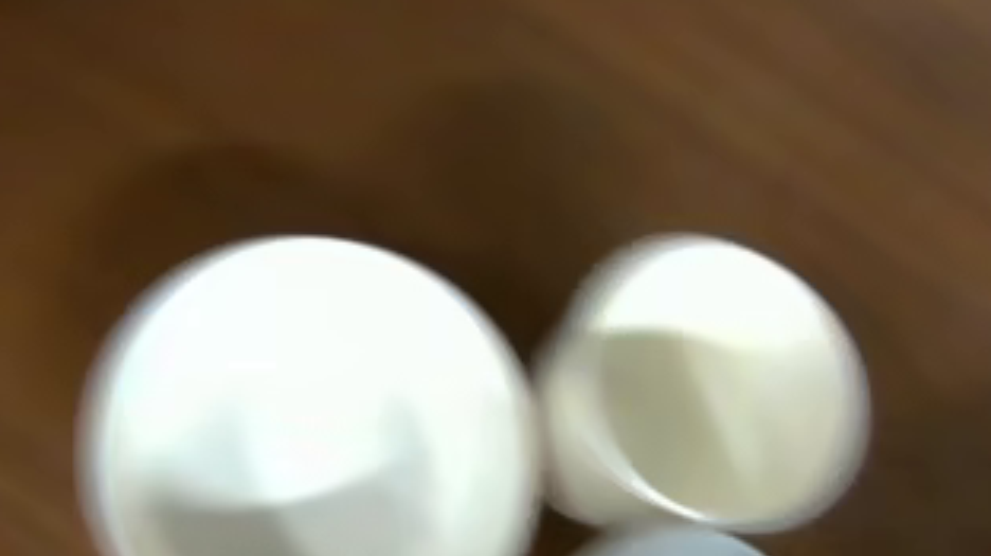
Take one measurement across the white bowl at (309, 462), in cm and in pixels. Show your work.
Real size ≈ 12.8 cm
Opposite edges: (80, 459), (535, 459)
Size in pixels = 535 − 80 = 455 px
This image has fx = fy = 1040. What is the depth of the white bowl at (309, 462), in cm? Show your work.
Distance from the camera = focal length × real size / size in pixels = 1040 × 12.8 / 455 = 29.3 cm
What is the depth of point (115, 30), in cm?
34.9
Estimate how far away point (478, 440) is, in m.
0.312
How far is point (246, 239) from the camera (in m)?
0.339
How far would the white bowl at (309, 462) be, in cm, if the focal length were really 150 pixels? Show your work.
Distance from the camera = focal length × real size / size in pixels = 150 × 12.8 / 455 = 4.2 cm
